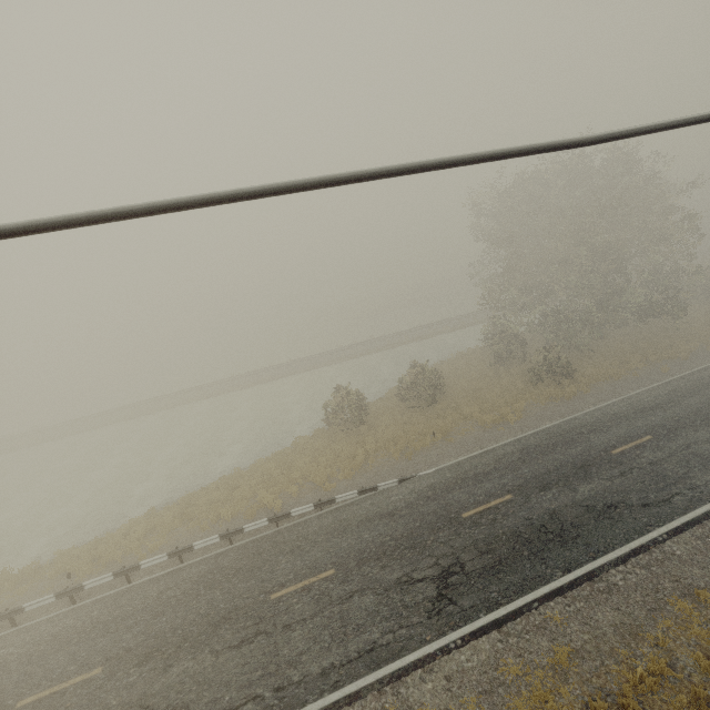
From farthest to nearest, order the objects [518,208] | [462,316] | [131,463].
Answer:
[462,316], [131,463], [518,208]

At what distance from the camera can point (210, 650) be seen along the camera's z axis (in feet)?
34.7

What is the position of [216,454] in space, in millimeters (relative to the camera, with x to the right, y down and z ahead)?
(-10182, 7320, 26172)

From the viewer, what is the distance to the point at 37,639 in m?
12.4

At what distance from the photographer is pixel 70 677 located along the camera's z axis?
10711 mm

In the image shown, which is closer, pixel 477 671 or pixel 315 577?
pixel 477 671

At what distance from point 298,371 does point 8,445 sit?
1263 inches

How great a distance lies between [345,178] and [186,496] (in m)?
21.3

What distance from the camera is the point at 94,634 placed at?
12086 mm

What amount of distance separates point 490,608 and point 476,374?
19.9 metres

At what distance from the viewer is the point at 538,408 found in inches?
830

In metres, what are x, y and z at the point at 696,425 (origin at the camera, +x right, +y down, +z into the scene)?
(15.19, 3.14, 15.81)

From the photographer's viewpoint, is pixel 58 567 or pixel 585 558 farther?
pixel 58 567

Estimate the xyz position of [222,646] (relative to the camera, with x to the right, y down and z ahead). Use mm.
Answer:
(-3965, 8709, 10617)

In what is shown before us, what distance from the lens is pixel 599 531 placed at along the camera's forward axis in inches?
459

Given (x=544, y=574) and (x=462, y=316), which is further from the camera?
(x=462, y=316)

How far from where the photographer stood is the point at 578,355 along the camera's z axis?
26797mm

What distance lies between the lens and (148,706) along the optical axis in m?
9.46

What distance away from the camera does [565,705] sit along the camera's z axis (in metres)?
7.82

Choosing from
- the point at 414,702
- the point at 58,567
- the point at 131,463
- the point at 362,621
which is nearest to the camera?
the point at 414,702

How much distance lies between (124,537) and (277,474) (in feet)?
26.2

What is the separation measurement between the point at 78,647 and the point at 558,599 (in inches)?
599
